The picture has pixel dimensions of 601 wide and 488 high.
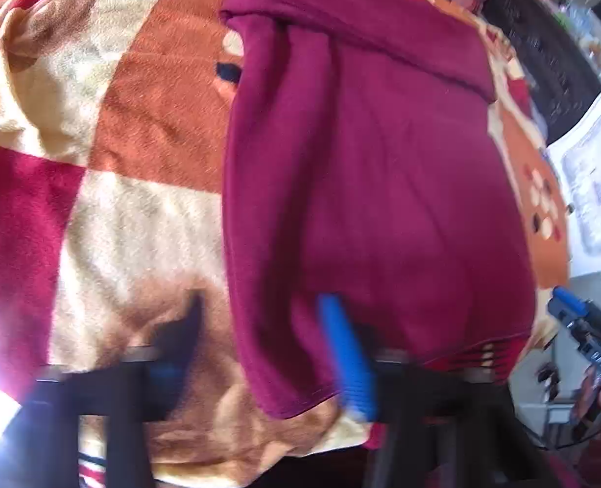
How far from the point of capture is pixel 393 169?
0.840ft

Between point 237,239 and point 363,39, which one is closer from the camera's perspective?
point 237,239

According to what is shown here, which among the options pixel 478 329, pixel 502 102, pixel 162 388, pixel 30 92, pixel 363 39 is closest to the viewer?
pixel 162 388

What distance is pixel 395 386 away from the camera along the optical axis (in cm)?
7.3

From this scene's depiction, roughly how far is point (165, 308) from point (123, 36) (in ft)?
0.738

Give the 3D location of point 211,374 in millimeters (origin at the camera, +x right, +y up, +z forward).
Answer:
(-52, -80, 165)

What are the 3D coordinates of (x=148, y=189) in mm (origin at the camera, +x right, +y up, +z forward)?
(-96, 34, 170)

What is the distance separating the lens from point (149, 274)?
0.159 metres

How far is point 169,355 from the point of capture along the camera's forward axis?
76mm

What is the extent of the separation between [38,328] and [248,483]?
0.529 ft

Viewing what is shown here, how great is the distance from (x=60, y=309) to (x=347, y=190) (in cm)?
21.4

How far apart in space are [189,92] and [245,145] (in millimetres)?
67

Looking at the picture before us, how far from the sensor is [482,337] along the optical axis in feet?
0.728

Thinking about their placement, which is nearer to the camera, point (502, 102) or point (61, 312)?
point (61, 312)

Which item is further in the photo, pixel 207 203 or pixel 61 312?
pixel 207 203

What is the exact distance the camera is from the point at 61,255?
5.29 inches

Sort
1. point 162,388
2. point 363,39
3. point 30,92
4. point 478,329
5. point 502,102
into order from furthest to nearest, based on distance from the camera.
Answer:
point 502,102
point 363,39
point 478,329
point 30,92
point 162,388

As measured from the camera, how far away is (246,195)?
187 mm

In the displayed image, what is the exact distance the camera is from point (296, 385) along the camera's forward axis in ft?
0.537

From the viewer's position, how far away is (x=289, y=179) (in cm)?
20.3

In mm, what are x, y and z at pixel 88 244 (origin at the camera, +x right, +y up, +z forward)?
(-123, -2, 145)

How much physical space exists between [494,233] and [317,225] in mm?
219

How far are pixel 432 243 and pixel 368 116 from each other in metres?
0.129
